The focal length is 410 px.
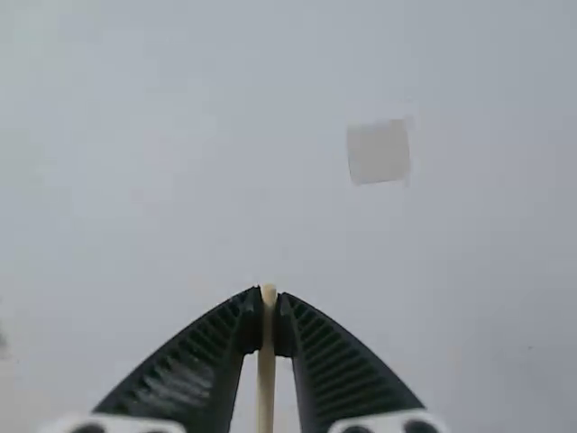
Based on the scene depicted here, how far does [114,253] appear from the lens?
1.529ft

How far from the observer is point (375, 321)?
16.31 inches

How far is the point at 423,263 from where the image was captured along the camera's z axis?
396 mm

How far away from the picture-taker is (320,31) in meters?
0.36

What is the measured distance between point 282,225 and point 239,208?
4.9cm

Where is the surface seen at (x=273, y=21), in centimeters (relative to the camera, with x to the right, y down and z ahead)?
(-2.1, -17.4, 36.4)

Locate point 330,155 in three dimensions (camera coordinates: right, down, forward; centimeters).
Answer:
(3.3, -5.9, 39.2)

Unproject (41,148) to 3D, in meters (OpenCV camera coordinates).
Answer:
(-0.289, -0.077, 0.461)

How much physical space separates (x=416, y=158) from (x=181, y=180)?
239 millimetres

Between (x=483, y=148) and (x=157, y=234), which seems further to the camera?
(x=157, y=234)

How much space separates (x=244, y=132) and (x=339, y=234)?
13.9 cm

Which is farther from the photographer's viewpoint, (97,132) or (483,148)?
(97,132)

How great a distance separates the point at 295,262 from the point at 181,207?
5.32 inches

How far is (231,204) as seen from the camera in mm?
420

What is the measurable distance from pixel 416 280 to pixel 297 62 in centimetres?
23.8

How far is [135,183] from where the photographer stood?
44.3cm

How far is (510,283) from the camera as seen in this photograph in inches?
15.17

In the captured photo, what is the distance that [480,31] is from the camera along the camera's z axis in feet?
1.08

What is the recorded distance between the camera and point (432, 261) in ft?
1.29

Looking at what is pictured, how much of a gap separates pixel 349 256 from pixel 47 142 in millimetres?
358
